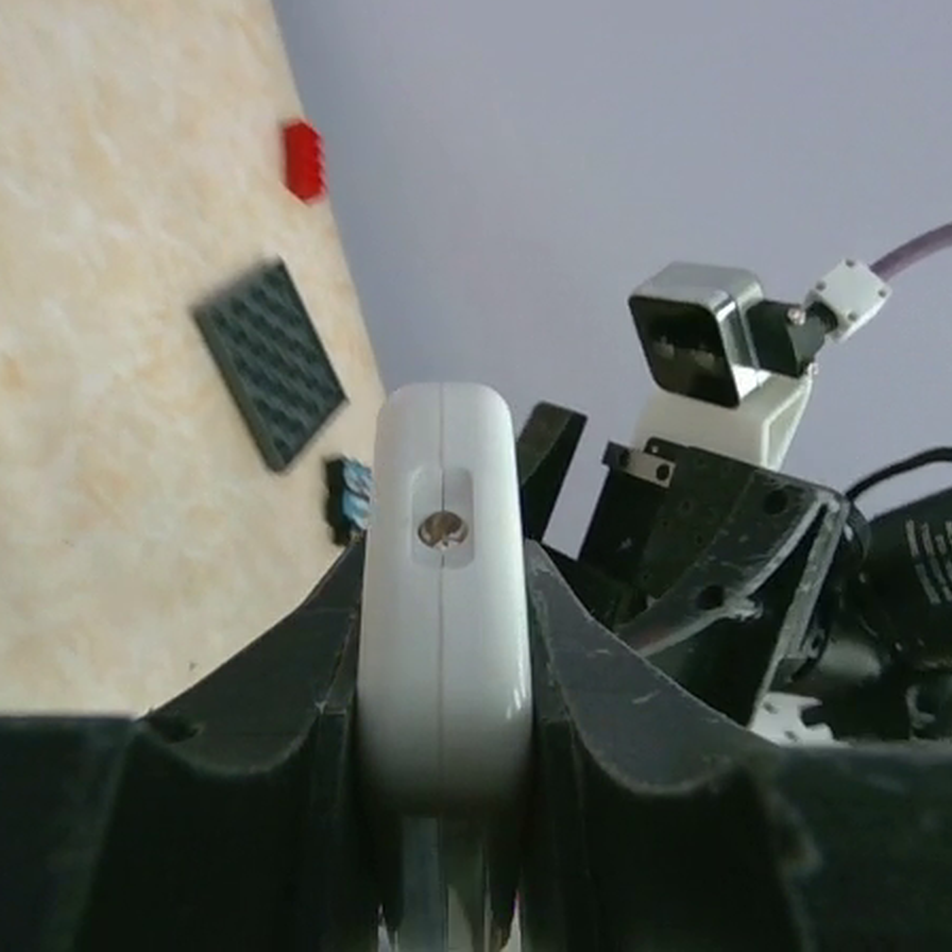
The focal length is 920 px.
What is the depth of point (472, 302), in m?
0.879
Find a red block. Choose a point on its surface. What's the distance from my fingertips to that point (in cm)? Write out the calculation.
Where the fingertips would meet: at (446, 561), depth ≈ 14.9 cm
Red block: at (302, 154), depth ≈ 78.8 cm
Forward = object depth − fingertip depth = 78.8 − 14.9 = 63.9 cm
Right of the fingertips ≈ -12.3 cm
Down from the fingertips ≈ -26.7 cm
Distance = √(forward² + right² + down²) = √(63.9² + (-12.3)² + (-26.7)²) = 70.3 cm
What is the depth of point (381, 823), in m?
0.089
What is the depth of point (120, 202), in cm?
57.2
